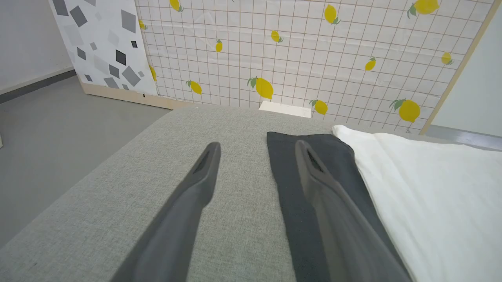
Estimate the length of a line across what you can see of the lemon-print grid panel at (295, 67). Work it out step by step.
Physical size ≈ 124.1 cm
Edge pixels: (153, 67), (457, 67)
Size in the image = 457 − 153 = 304 px
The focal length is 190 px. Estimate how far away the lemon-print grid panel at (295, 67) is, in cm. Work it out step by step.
Distance = focal length × physical size ÷ size in the image = 190 × 124.1 ÷ 304 = 77.6 cm
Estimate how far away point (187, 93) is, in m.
0.990
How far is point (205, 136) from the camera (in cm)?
30.1
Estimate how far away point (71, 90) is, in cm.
130.7
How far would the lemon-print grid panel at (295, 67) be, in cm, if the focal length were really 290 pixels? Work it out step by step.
Distance = focal length × physical size ÷ size in the image = 290 × 124.1 ÷ 304 = 118.4 cm
